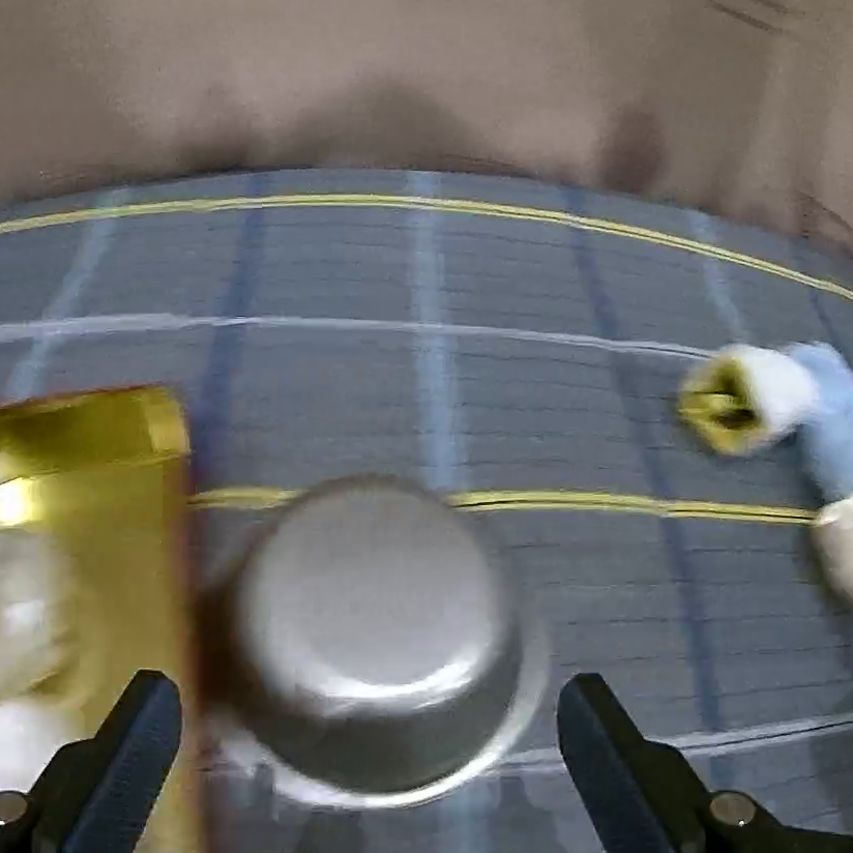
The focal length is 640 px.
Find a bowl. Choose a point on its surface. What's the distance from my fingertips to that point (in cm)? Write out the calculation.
Where the fingertips would meet: pixel (365, 667), depth ≈ 13.1 cm
Bowl: pixel (379, 640), depth ≈ 18.5 cm
Forward = object depth − fingertip depth = 18.5 − 13.1 = 5.4 cm
Right of the fingertips ≈ 0.4 cm
Down from the fingertips ≈ 0.6 cm
Straight-line distance = √(forward² + right² + down²) = √(5.4² + 0.4² + 0.6²) = 5.4 cm
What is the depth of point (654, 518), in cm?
26.3
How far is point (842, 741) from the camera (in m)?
0.204
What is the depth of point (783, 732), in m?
0.208
